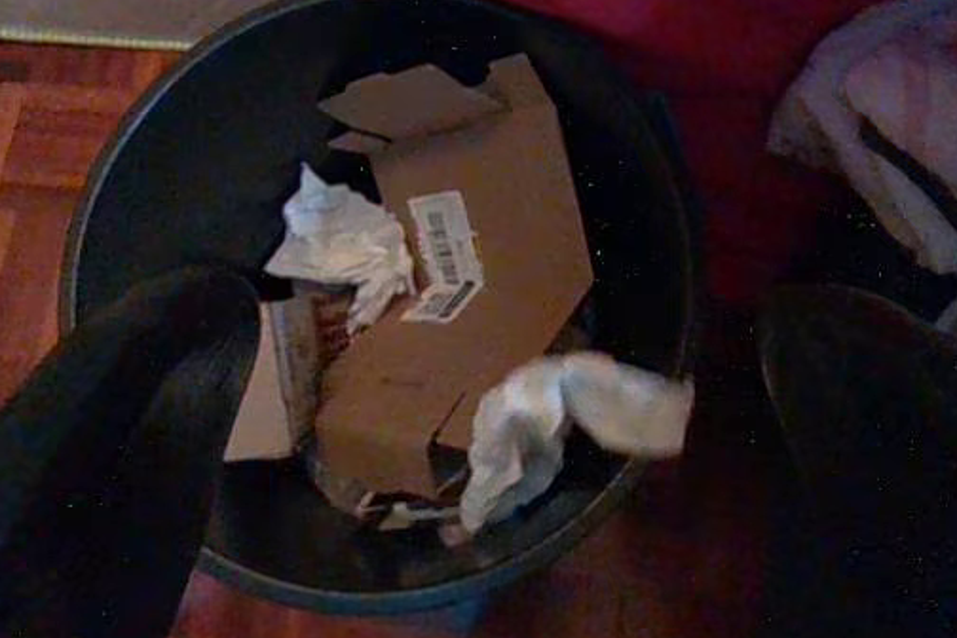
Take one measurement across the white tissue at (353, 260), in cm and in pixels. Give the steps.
Real span: about 8.5 cm
Endpoints: (283, 208), (397, 293)
Span in pixels = sqrt((397 - 283)^2 + (293 - 208)^2) = 142 px
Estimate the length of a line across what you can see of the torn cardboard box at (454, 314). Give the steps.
Real span: about 18.8 cm
Endpoints: (450, 476), (460, 87)
Span in pixels = sqrt((460 - 450)^2 + (476 - 87)^2) = 389 px
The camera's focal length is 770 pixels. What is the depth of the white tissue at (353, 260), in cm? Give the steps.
Depth = focal length * real span / span in pixels = 770 * 8.5 / 142 = 46.1 cm
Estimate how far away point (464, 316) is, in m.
0.42
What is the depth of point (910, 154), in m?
0.30
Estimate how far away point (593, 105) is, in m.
0.36
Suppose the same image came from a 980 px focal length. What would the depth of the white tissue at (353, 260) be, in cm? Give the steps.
Depth = focal length * real span / span in pixels = 980 * 8.5 / 142 = 58.7 cm
